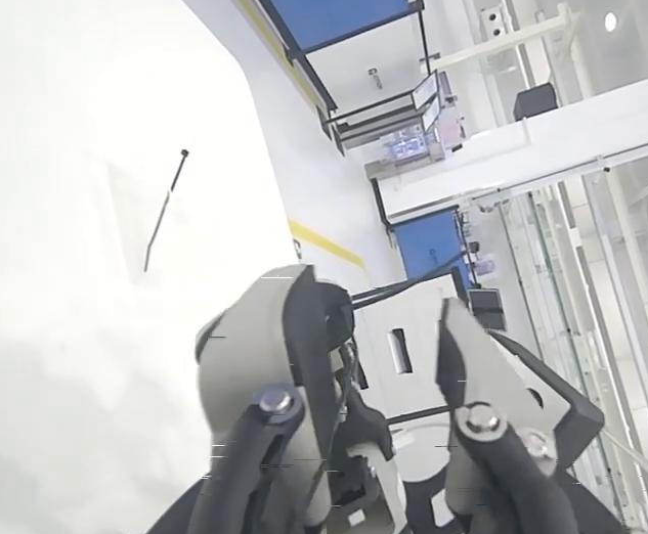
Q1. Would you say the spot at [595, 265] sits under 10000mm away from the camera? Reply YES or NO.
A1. YES

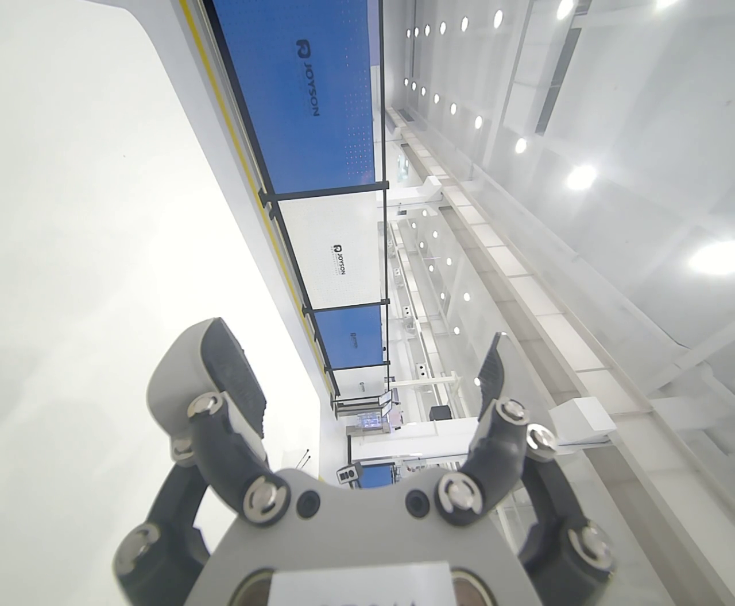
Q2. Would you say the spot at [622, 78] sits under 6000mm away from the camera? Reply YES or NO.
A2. YES

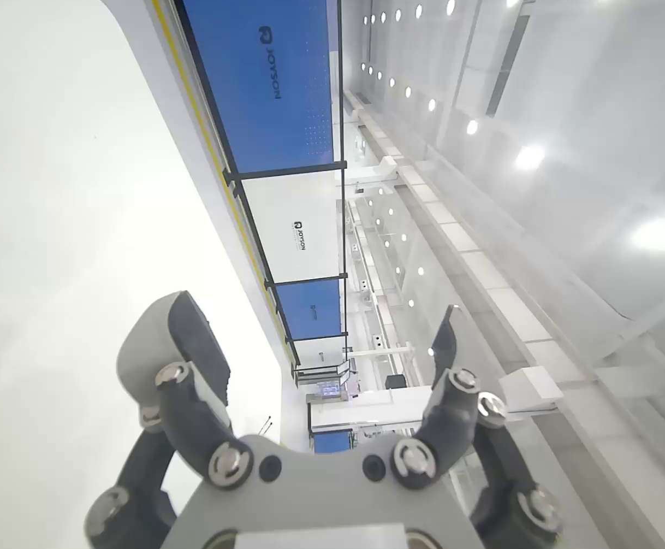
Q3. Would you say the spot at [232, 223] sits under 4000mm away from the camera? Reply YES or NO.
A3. YES

